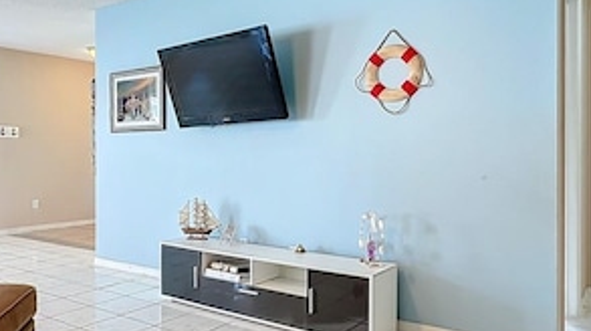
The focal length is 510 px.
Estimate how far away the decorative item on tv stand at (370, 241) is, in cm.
306.6
